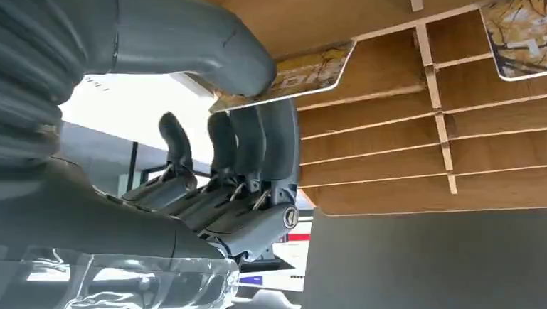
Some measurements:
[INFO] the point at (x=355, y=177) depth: 20.5 cm
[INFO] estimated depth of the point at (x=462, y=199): 19.3 cm
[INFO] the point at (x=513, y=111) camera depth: 14.7 cm
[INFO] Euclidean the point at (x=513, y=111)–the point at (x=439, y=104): 3.9 cm
